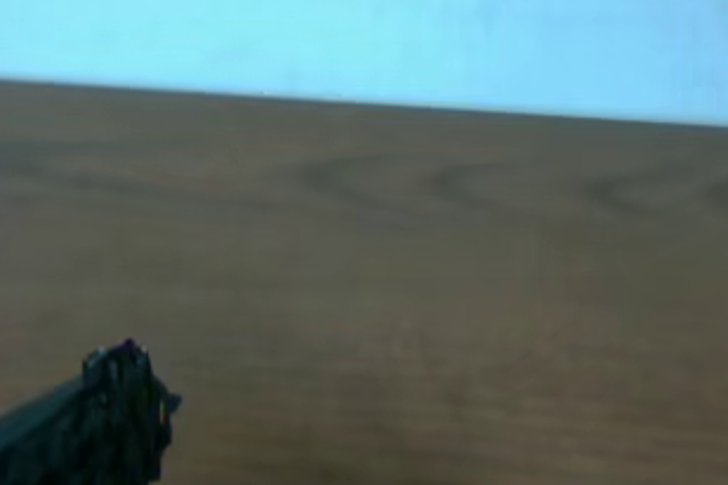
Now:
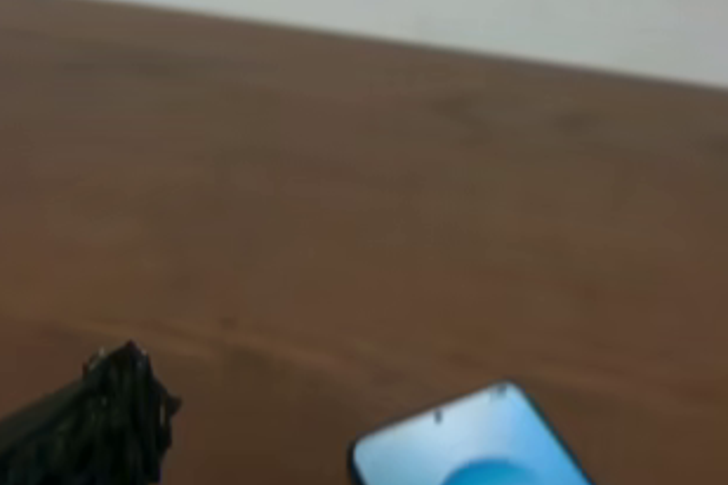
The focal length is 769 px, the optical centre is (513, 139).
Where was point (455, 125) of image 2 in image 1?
[327, 201]
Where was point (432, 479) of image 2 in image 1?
out of view
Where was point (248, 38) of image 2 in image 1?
[104, 109]
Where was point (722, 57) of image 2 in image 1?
[601, 91]
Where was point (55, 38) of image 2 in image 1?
out of view
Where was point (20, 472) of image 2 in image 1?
on the gripper
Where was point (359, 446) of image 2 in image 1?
out of view
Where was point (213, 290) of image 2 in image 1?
hidden
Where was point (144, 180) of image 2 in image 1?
out of view
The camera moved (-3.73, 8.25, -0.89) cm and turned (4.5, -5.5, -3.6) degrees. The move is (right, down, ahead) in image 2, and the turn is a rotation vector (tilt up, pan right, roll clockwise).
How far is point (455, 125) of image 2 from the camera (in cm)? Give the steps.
Same point in image 1: (327, 201)
Lens distortion: small
With the camera's turn undone = (327, 201) rotated by (-4.5, 5.5, 3.6) degrees = (397, 251)
Disparity in y = 251 - 125 = 126 px
Pixels from centre = 251 - 139 = 112 px
Depth = (focal length * move down - pixels from centre * move ahead) / disparity = (769 * 8.25 - 112 * (-0.89)) / 126 = (6344.25 - (-99.68)) / 126 = 6443.93 / 126 = 51.1 cm
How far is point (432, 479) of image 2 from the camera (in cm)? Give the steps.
Same point in image 1: out of view, so can't triangulate
Estimated depth ≈ 26.9 cm
